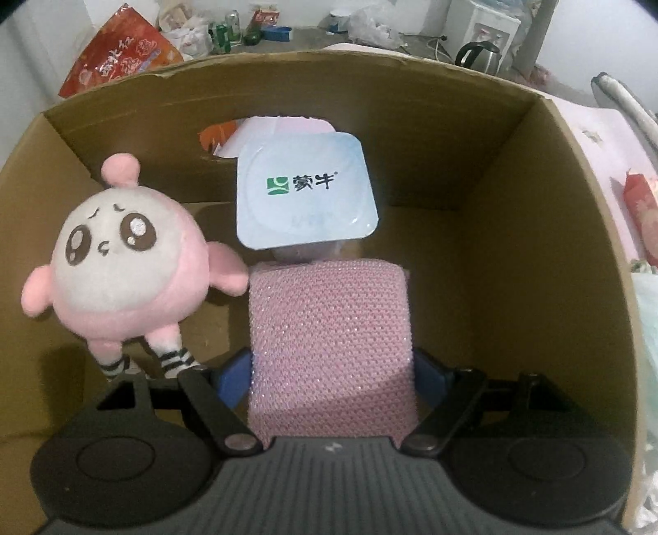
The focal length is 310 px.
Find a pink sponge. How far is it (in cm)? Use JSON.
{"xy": [330, 329], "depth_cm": 13.0}
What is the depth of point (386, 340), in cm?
13.0
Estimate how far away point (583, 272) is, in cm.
9.3
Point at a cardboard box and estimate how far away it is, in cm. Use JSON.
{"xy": [513, 206], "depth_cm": 14.2}
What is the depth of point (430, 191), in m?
0.189
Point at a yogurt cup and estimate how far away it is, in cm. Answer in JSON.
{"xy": [306, 194], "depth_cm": 13.5}
